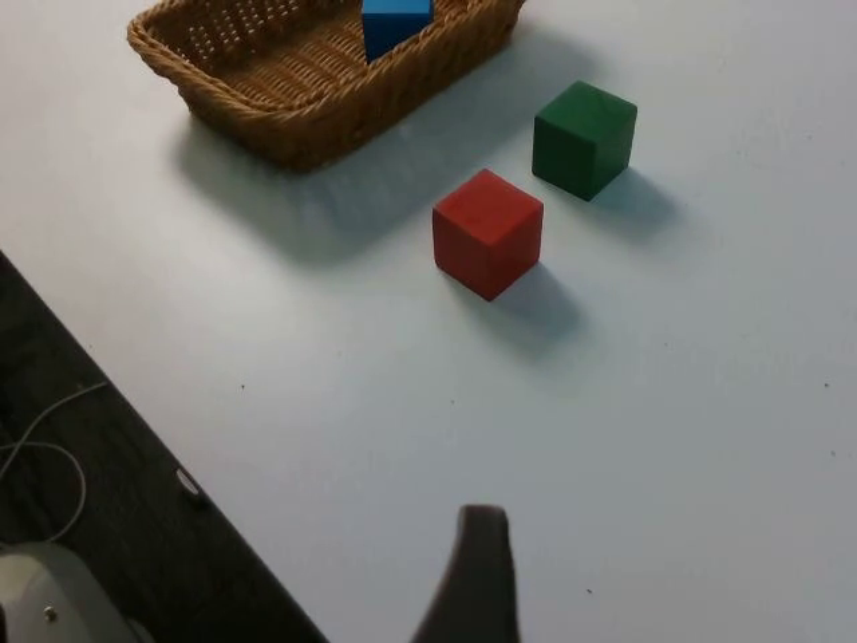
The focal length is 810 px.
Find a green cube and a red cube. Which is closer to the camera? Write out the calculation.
Green cube: pixel (584, 138), depth ≈ 53.0 cm
Red cube: pixel (488, 232), depth ≈ 48.1 cm
Depths: 48.1 < 53.0
Closer to the camera: red cube
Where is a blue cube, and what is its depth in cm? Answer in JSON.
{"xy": [394, 24], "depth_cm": 61.1}
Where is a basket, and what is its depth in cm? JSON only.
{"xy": [308, 106], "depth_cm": 53.0}
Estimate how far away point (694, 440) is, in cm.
44.6
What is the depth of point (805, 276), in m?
0.515
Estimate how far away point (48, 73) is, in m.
0.691
